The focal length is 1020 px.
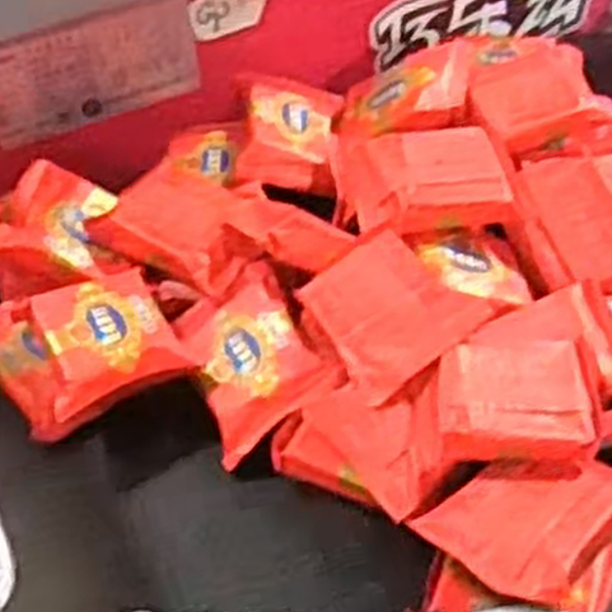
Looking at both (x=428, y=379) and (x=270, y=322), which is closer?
(x=428, y=379)

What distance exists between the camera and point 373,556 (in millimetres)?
458

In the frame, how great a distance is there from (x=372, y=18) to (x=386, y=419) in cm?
31.4

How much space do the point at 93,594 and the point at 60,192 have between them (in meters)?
0.224

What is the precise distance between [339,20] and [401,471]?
0.336 meters

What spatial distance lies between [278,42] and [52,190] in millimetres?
180

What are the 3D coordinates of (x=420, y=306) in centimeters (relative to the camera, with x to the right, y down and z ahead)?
(5.2, 0.0, 45.8)

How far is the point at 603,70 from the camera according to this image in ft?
2.705

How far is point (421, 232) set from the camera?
1.707 ft

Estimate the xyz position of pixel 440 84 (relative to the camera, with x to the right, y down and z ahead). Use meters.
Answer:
(0.075, -0.124, 0.574)

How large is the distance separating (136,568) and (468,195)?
0.246 m

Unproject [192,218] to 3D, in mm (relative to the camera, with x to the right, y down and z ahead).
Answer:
(-60, -47, 552)

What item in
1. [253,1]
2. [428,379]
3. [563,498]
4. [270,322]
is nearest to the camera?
[563,498]

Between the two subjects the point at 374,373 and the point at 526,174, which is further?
the point at 526,174

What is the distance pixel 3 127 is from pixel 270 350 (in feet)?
0.758

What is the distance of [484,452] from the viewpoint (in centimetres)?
42.5

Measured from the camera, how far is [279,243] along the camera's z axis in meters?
0.495

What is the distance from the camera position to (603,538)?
0.411 meters

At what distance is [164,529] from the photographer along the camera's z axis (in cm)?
47.7

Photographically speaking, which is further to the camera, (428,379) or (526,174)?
(526,174)

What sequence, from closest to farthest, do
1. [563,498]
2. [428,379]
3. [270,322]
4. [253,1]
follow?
[563,498] < [428,379] < [270,322] < [253,1]

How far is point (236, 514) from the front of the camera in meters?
0.480

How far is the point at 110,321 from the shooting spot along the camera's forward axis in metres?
0.505
